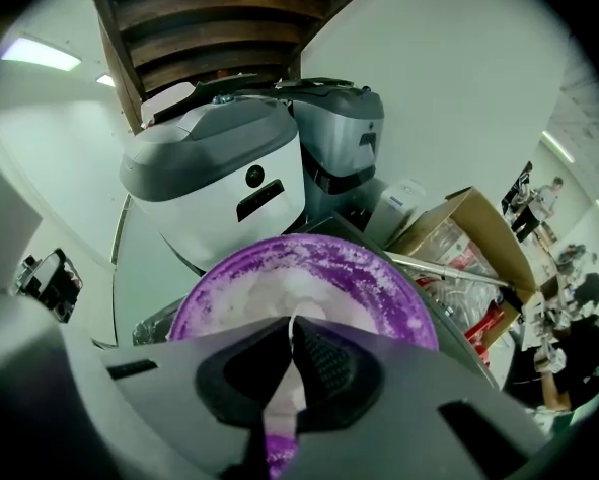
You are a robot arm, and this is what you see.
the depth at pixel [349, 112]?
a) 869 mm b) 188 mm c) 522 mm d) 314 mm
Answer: c)
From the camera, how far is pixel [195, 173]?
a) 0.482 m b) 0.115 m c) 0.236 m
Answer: c)
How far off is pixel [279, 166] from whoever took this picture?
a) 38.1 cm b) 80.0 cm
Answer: a)
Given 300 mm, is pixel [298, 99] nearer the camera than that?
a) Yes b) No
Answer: b)
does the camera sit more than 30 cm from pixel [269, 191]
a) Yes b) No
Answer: a)
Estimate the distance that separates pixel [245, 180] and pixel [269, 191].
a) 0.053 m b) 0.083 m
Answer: b)
